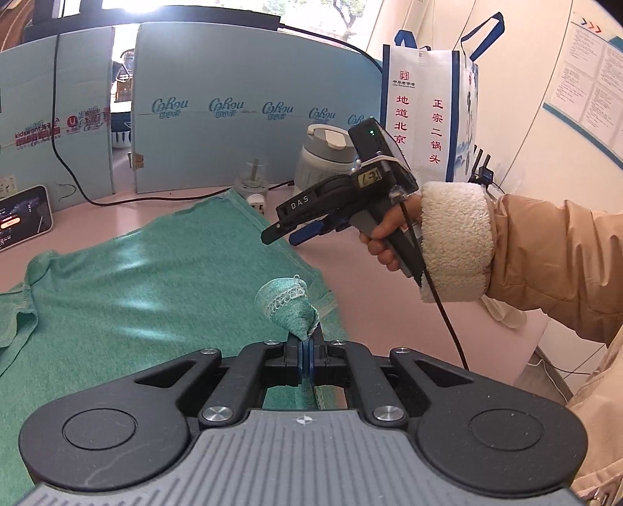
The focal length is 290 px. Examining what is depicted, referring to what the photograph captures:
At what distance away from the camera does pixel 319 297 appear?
355mm

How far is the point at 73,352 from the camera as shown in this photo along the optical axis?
8.49 inches

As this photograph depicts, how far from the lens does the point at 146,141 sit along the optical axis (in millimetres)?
371

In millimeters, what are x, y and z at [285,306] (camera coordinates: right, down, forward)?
(-7, 21, 130)

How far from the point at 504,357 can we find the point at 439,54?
0.489 m

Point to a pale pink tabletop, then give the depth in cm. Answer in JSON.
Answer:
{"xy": [370, 280], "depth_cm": 40.7}

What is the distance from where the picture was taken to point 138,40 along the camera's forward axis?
25.6 cm

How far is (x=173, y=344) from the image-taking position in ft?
0.870

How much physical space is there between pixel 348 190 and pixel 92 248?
334 millimetres

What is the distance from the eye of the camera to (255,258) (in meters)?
0.381

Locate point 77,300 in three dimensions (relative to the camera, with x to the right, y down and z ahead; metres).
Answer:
(-0.256, 0.046, 0.258)

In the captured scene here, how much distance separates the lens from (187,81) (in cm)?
33.7

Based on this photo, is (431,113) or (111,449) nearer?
(111,449)

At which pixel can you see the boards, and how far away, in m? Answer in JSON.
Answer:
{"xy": [253, 109], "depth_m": 0.417}

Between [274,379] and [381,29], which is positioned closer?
[274,379]

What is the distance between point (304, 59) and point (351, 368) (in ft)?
1.537

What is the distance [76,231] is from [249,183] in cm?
28.3

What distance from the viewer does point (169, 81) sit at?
324 mm

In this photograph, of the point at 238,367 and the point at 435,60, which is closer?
the point at 238,367

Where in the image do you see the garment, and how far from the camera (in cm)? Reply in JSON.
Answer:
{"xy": [156, 296], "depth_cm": 30.1}
